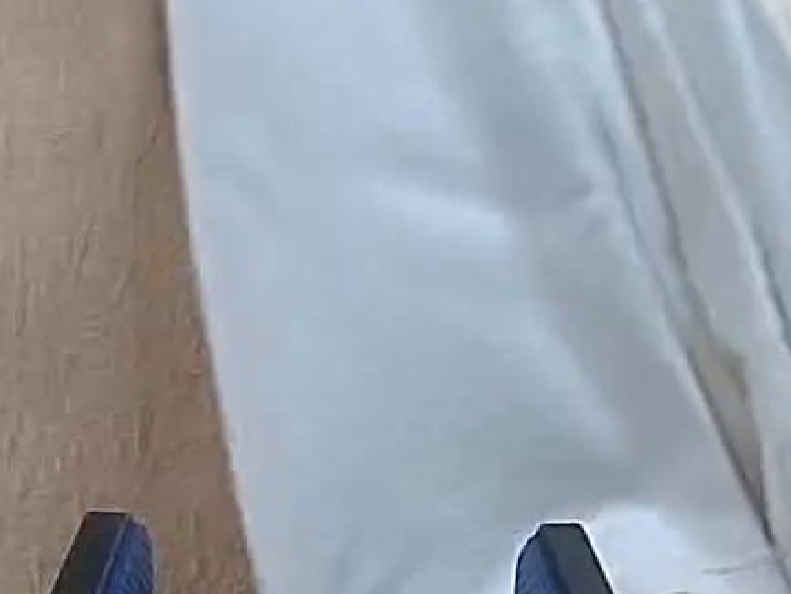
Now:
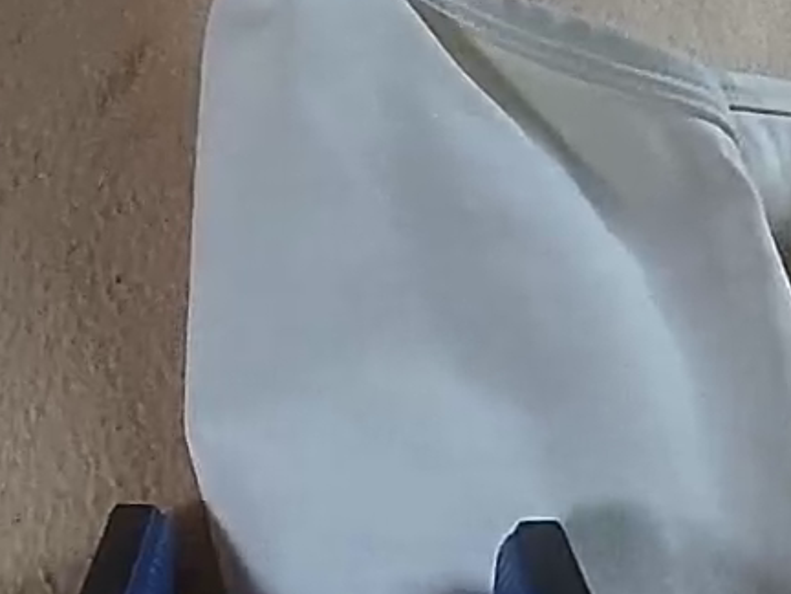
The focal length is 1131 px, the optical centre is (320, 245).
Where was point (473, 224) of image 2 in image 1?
out of view
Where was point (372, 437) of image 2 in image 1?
out of view
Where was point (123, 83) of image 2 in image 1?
out of view
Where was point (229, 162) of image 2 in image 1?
out of view
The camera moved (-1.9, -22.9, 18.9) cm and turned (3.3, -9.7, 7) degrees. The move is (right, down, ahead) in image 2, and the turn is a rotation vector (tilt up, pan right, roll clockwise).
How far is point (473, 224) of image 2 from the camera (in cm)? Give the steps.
In image 1: out of view, so can't triangulate
Depth ≈ 15.0 cm
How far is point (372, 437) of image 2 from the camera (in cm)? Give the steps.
In image 1: out of view, so can't triangulate
Depth ≈ 13.5 cm
